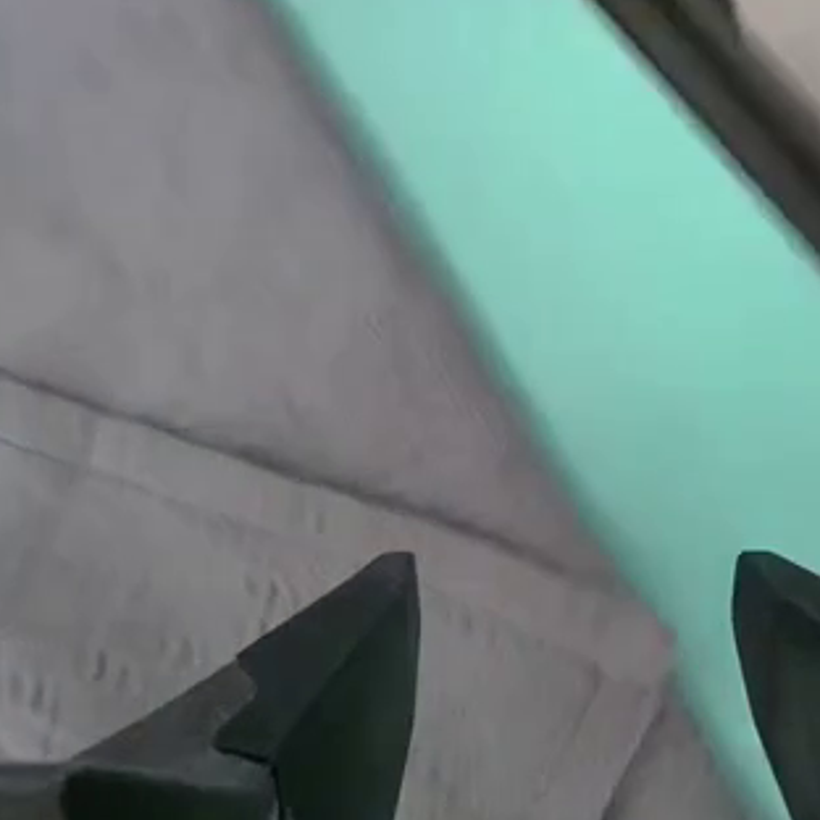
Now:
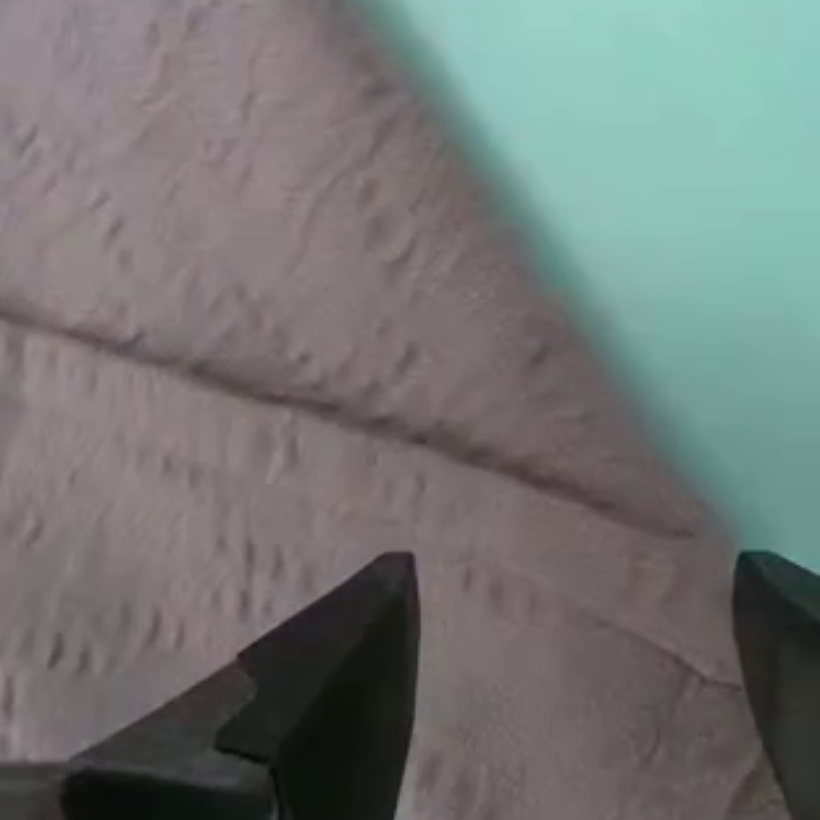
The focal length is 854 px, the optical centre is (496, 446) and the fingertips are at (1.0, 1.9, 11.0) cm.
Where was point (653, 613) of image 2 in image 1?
[580, 638]
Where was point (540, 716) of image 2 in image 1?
[494, 713]
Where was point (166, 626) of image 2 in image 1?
[194, 648]
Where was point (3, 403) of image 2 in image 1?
[74, 469]
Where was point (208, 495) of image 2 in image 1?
[246, 548]
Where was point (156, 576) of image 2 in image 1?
[191, 609]
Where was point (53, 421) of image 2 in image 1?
[116, 485]
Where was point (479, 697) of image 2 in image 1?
[449, 700]
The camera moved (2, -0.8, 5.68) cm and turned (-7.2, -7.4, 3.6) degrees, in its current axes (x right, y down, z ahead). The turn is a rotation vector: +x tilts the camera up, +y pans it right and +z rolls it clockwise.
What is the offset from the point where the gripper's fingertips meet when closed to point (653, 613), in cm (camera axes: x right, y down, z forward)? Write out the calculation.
In image 1: (580, 638)
Lens distortion: small
Without the rotation = (580, 638) rotated by (7.2, 7.4, -3.6) degrees = (699, 522)
Disparity in y = 522 - 613 = -91 px
Pixels from centre = 522 - 446 = 76 px
Depth = (focal length · move down - pixels from centre · move ahead) / disparity = (854 · (-0.8) - 76 · 5.68) / (-91) = (-683.2 - 431.68) / (-91) = -1114.88 / (-91) = 12.3 cm
Right of the camera = (x - centre x) · depth / focal length = (653 - 496) · 12.3 / 854 = 2.3 cm
Down from the camera = (y - centre y) · depth / focal length = (613 - 446) · 12.3 / 854 = 2.4 cm
Offset = (right, down, depth) - fingertips = (2.3, 2.4, 12.3) - (1.0, 1.9, 11.0) = (1.3, 0.5, 1.3) cm
If I closed now, would that point be between the fingertips? maybe
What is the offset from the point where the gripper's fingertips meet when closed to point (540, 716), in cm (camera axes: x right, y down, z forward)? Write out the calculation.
In image 1: (494, 713)
Lens distortion: small
Without the rotation = (494, 713) rotated by (7.2, 7.4, -3.6) degrees = (616, 597)
Disparity in y = 597 - 716 = -119 px
Pixels from centre = 597 - 446 = 151 px
Depth = (focal length · move down - pixels from centre · move ahead) / disparity = (854 · (-0.8) - 151 · 5.68) / (-119) = (-683.2 - 857.68) / (-119) = -1540.88 / (-119) = 12.9 cm
Right of the camera = (x - centre x) · depth / focal length = (540 - 496) · 12.9 / 854 = 0.7 cm
Down from the camera = (y - centre y) · depth / focal length = (716 - 446) · 12.9 / 854 = 4.1 cm
Offset = (right, down, depth) - fingertips = (0.7, 4.1, 12.9) - (1.0, 1.9, 11.0) = (-0.3, 2.2, 1.9) cm
If I closed now, would that point be between the fingertips? no
